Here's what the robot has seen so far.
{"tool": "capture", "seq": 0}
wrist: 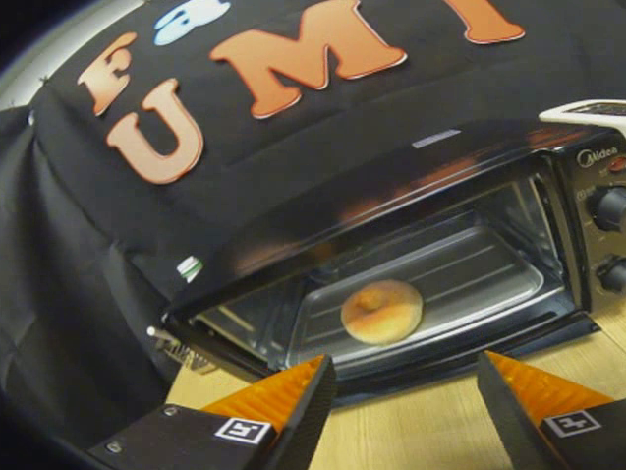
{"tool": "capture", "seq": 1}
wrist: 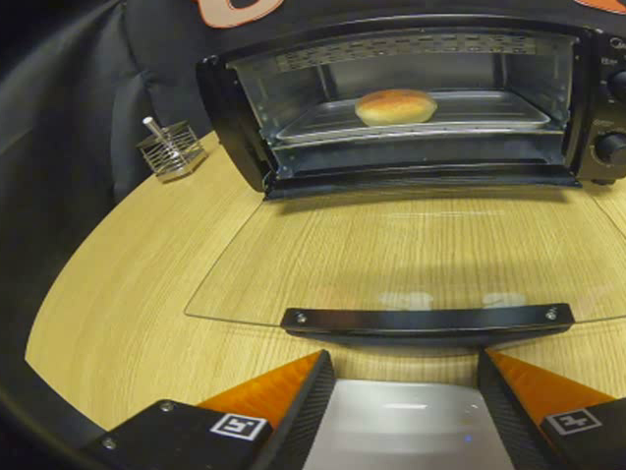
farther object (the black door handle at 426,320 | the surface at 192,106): the surface at 192,106
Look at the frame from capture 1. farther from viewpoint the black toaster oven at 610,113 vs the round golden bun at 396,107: the round golden bun
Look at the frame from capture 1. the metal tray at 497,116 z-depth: 226 mm
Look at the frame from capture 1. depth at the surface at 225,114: 263 mm
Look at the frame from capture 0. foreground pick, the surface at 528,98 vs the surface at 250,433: the surface at 250,433
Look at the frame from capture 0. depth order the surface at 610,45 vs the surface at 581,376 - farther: the surface at 610,45
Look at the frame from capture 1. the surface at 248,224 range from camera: 331 mm
